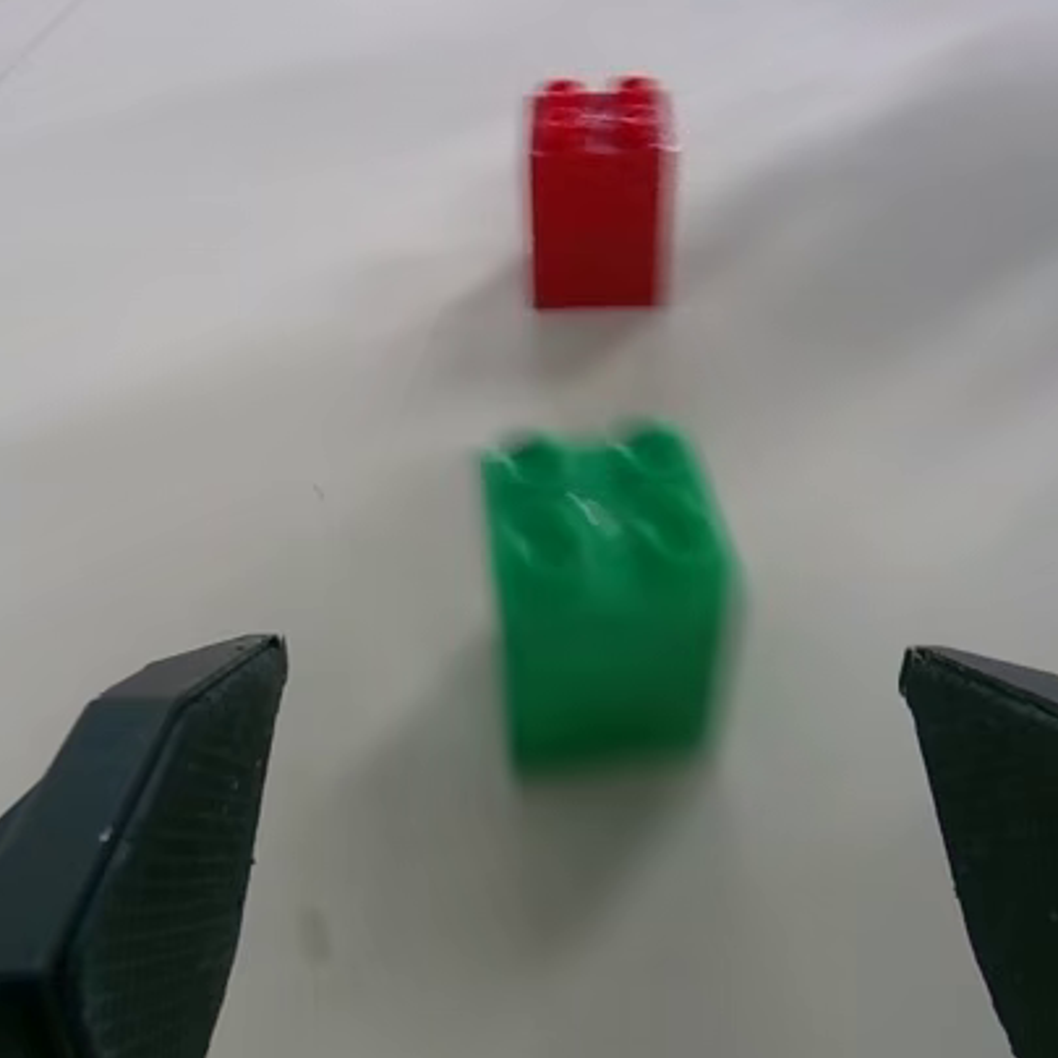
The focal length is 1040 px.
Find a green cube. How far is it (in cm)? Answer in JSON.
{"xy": [607, 536], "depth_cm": 13.6}
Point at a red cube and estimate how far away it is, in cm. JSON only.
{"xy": [602, 144], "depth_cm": 21.6}
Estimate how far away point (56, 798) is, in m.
0.067
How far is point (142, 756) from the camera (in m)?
0.070
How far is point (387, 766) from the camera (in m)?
0.150
